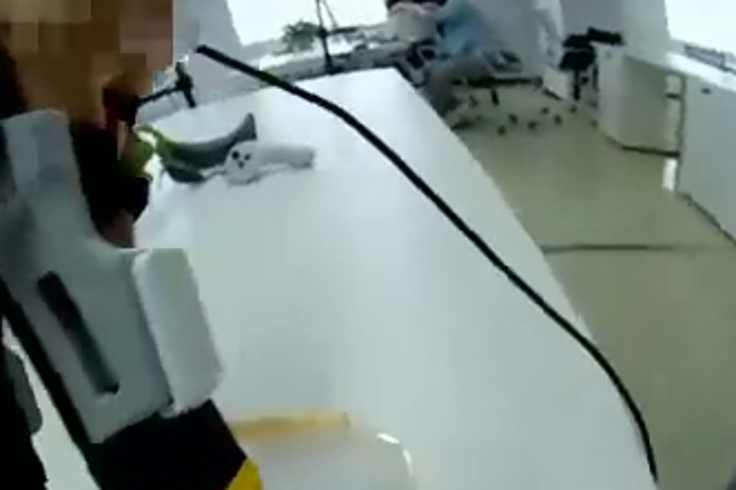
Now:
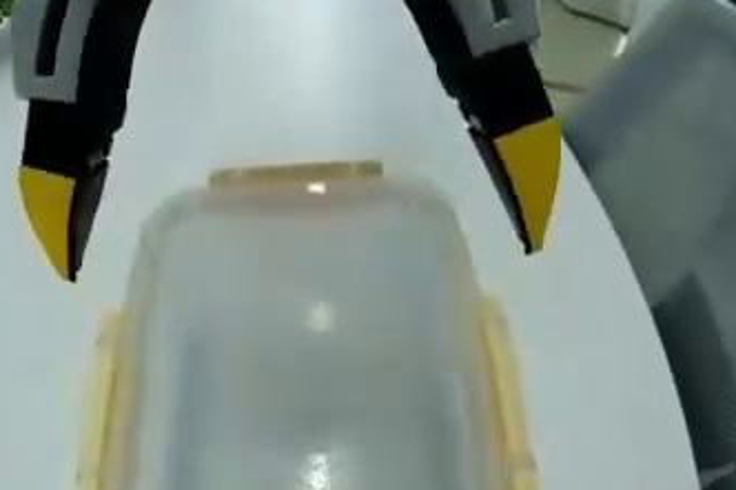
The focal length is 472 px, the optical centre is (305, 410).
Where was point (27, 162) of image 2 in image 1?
moved
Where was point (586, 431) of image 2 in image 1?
out of view
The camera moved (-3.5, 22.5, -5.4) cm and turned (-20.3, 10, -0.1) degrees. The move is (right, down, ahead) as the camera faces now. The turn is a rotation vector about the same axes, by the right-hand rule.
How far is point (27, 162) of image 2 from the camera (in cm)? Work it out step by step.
Match in image 1: it moved, so can't triangulate
Depth ~ 11.1 cm
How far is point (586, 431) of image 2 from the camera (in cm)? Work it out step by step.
Match in image 1: out of view, so can't triangulate
Depth ~ 18.5 cm
